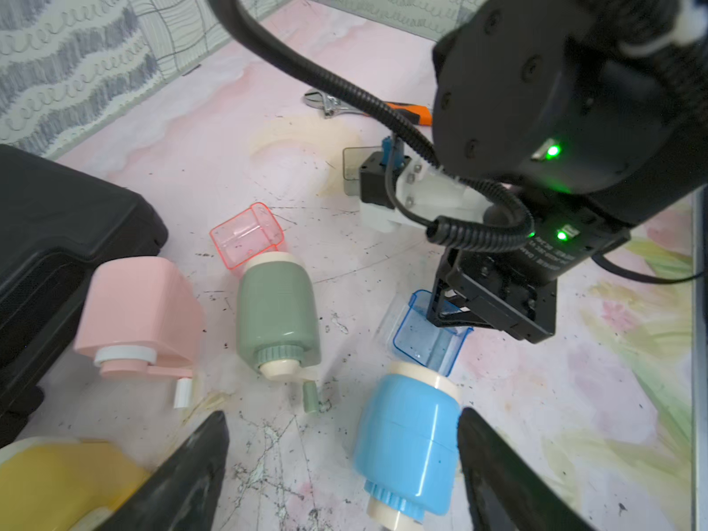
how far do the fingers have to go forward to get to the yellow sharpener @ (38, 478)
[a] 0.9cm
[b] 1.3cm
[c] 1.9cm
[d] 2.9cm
[d] 2.9cm
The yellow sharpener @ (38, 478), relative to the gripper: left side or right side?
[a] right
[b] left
[b] left
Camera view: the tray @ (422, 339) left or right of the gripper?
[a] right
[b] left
[a] right
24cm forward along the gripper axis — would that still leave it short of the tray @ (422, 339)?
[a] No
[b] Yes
[a] No
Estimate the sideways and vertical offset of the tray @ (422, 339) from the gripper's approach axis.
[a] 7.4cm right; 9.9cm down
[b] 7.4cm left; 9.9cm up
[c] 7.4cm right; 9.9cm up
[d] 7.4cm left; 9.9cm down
[a] 7.4cm right; 9.9cm down
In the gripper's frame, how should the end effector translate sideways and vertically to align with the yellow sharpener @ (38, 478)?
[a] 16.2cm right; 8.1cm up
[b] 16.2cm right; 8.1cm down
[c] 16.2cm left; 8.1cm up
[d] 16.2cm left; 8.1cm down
[d] 16.2cm left; 8.1cm down
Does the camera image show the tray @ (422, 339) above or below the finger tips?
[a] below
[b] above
[b] above
